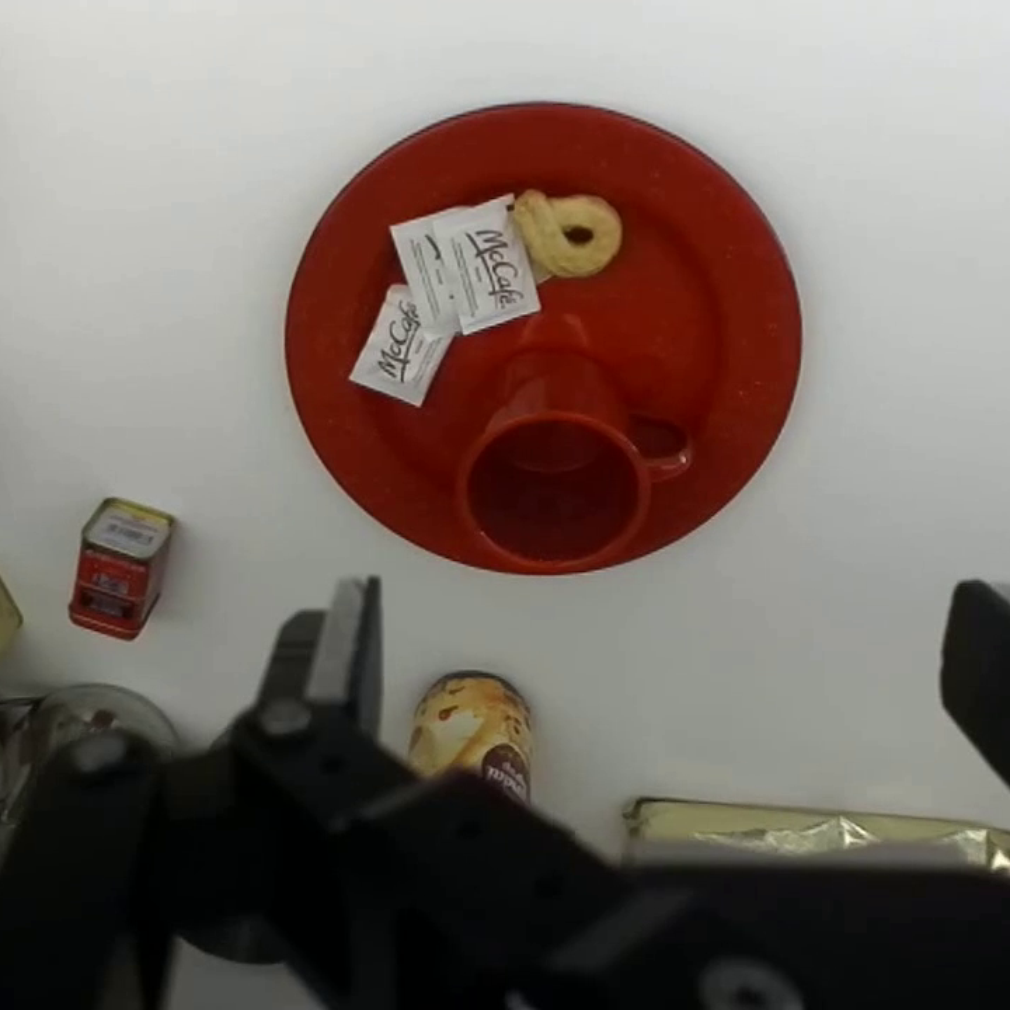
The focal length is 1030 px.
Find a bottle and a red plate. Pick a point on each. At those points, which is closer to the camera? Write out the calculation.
Bottle: at (472, 721), depth: about 58.5 cm
Red plate: at (331, 406), depth: about 52.5 cm
Depths: 52.5 < 58.5
Closer: red plate
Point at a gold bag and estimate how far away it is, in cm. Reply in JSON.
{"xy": [836, 836], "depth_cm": 67.4}
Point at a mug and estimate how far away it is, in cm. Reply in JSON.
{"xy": [563, 389], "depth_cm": 47.8}
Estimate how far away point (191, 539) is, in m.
0.600
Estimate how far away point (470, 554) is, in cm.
56.3
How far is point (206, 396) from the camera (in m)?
0.547
